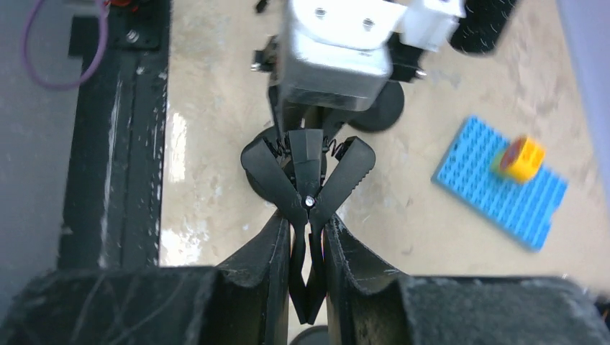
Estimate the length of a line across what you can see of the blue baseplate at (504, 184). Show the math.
Real size ≈ 18.8 cm
Opposite edges: (450, 146), (551, 216)
Size in pixels = √((551 − 450)² + (216 − 146)²) = 123 px
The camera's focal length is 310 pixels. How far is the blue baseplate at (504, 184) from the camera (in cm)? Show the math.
Depth = focal length × real size ÷ size in pixels = 310 × 18.8 ÷ 123 = 47.4 cm
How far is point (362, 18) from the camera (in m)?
0.124
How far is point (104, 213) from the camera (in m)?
0.388
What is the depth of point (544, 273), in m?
0.471
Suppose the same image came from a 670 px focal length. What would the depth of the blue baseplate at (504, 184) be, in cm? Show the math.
Depth = focal length × real size ÷ size in pixels = 670 × 18.8 ÷ 123 = 102.4 cm
